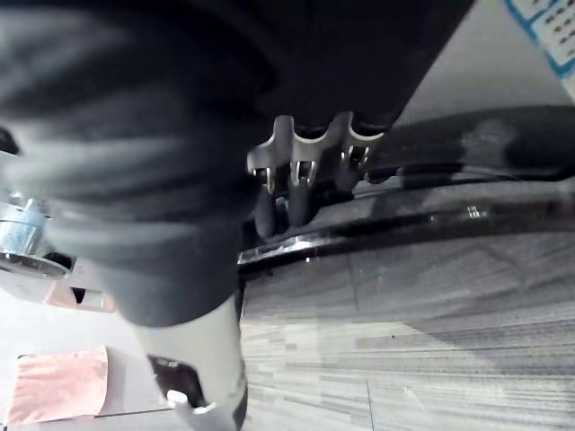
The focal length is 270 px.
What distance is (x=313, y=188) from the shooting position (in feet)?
0.413

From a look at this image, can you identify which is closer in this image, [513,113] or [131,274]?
[131,274]

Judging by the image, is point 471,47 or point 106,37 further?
point 471,47

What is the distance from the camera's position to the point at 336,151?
0.108 meters

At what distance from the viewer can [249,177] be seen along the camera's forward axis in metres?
0.066

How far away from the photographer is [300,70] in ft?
0.179

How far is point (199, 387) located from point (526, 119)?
0.146 meters

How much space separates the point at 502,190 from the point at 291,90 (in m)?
0.133

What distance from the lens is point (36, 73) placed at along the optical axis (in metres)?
0.033

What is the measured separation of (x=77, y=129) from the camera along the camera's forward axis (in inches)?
1.60

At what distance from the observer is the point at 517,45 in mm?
88

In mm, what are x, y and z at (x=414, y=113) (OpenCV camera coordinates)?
(59, -50, 120)

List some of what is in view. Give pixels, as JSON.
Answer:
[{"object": "pink cloth", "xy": [54, 385]}]

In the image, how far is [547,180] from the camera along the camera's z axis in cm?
12.0

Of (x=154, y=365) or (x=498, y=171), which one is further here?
(x=498, y=171)

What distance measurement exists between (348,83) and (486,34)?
0.194ft

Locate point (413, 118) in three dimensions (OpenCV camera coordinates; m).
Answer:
(0.059, -0.049, 0.121)
